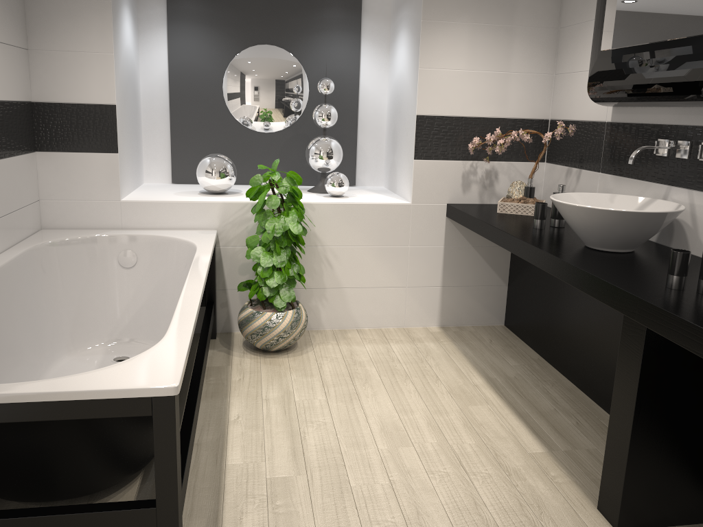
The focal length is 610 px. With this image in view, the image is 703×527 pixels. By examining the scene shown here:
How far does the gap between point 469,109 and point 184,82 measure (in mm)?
2001

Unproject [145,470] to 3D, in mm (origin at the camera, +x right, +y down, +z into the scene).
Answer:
(-813, 897, 2405)

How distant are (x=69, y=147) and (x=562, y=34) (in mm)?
3045

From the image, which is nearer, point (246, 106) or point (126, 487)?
point (126, 487)

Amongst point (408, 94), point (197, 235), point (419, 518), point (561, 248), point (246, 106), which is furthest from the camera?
point (246, 106)

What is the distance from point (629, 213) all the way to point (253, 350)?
7.23 feet

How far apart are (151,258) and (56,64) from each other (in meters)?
1.20

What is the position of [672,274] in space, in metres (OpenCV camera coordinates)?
(1.12, 0.11, 2.12)

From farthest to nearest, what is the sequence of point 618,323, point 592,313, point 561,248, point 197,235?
point 197,235 → point 592,313 → point 618,323 → point 561,248

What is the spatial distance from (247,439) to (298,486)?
41 cm

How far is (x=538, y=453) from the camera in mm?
2622

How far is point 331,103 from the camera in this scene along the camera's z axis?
14.8 feet

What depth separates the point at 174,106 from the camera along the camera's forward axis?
170 inches

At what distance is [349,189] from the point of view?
14.8 feet

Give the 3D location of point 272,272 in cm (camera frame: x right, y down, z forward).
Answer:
(-45, 17, 349)

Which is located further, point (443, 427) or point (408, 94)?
point (408, 94)

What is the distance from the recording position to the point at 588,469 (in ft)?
8.27

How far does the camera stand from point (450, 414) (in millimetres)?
2935

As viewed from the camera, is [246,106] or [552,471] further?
[246,106]

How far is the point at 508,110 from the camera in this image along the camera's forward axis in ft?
12.8

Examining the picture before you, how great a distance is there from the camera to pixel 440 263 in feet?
13.2

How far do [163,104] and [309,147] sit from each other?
43.7 inches

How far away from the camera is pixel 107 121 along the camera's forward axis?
3510mm
